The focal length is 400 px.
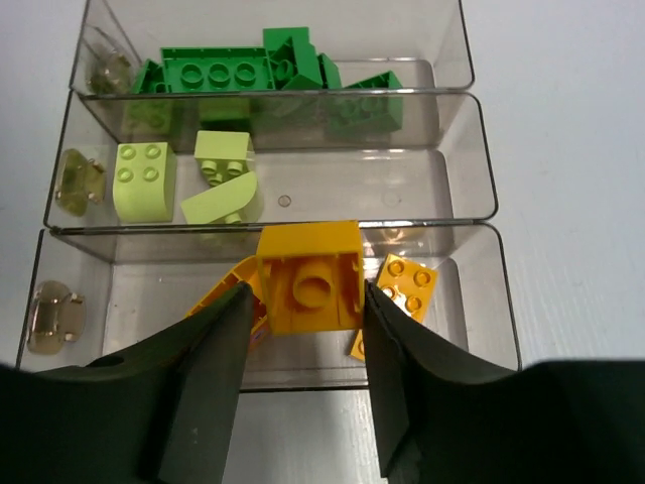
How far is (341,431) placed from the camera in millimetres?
225

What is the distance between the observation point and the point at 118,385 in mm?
52

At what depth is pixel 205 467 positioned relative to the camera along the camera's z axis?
0.091 m

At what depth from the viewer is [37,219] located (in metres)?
0.262

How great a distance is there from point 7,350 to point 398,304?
237 mm

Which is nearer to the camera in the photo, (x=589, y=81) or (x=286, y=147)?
(x=286, y=147)

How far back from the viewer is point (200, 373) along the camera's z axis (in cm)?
8.6

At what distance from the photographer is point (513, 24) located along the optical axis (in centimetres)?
31.4

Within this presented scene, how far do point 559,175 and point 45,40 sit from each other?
0.401 metres

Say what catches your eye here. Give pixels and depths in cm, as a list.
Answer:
- orange brick (310, 272): 12.2 cm

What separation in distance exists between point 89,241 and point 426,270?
0.186 m

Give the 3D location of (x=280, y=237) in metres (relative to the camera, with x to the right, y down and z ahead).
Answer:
(-0.013, -0.003, 0.125)

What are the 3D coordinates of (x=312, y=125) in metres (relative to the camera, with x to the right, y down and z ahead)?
(-0.006, -0.077, 0.249)

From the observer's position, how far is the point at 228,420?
112 millimetres

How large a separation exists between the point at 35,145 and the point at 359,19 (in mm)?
244

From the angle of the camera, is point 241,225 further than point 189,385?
Yes

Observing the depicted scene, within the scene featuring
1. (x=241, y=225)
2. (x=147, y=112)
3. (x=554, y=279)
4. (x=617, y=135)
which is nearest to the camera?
(x=241, y=225)

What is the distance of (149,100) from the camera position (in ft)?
0.724
